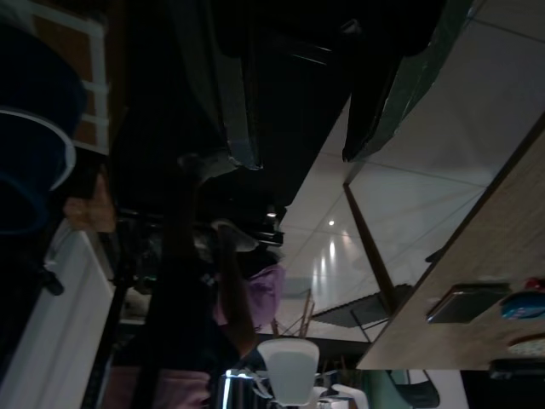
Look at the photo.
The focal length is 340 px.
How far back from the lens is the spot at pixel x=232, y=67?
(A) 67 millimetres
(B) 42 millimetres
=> A
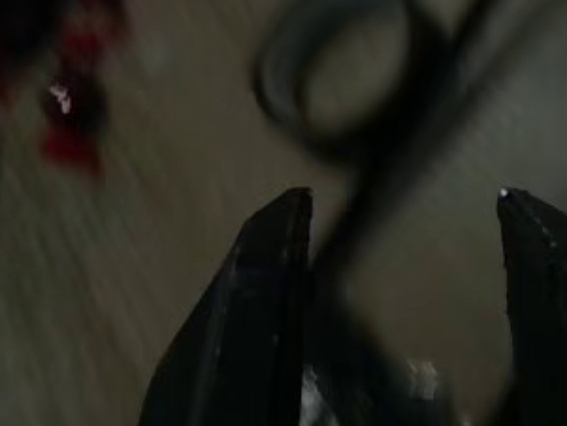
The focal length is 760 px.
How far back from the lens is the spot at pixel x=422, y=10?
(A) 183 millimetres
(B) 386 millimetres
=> A
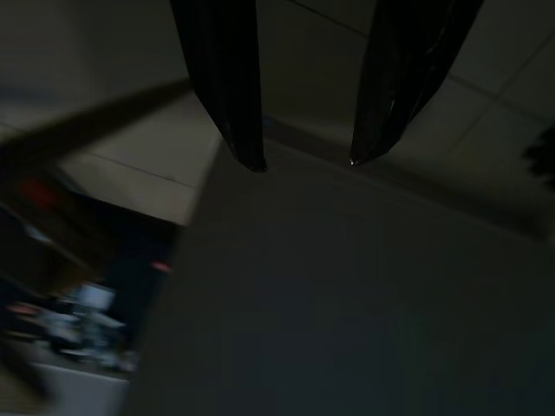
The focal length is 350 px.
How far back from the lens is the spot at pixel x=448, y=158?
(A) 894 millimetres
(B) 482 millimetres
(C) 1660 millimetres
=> A
